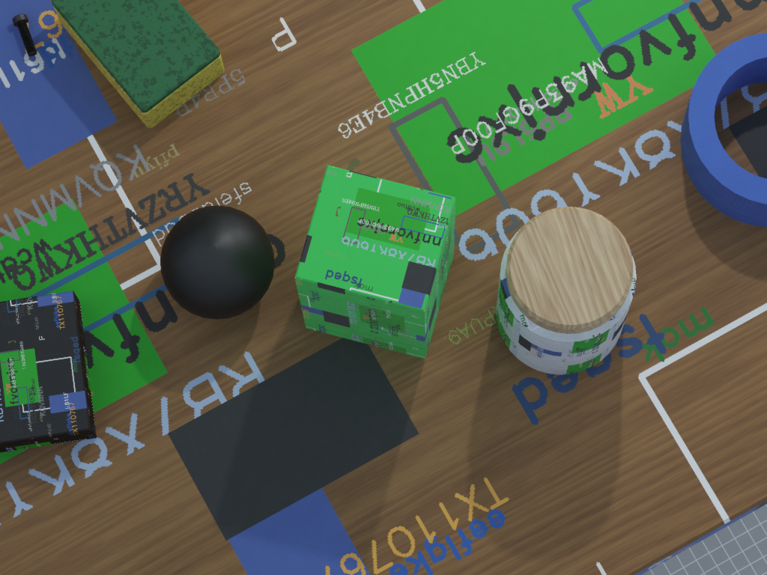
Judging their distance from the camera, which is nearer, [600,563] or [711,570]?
[600,563]

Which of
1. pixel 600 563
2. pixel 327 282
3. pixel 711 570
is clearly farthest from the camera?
pixel 711 570

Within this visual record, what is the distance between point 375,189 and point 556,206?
165 millimetres

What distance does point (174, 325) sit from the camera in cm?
145.7

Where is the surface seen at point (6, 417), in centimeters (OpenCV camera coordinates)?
(-21.8, 7.5, 141.7)

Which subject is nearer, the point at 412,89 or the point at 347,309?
the point at 347,309

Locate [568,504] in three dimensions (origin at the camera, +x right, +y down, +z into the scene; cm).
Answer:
(10.8, 12.7, 142.7)

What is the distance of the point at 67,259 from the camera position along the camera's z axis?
1.468 m

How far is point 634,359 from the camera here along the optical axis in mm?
1447

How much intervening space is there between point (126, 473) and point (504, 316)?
242 millimetres

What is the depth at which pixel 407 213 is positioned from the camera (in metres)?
1.342

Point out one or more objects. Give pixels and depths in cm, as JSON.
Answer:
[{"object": "bolt", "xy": [25, 33], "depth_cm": 149.6}, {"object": "ball", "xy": [217, 262], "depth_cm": 139.8}]

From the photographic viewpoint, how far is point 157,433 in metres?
1.442

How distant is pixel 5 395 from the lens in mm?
1420

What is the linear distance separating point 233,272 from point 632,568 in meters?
0.287

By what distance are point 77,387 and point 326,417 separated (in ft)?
0.480

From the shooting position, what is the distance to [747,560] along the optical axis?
2047 mm

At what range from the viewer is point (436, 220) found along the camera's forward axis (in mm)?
1340
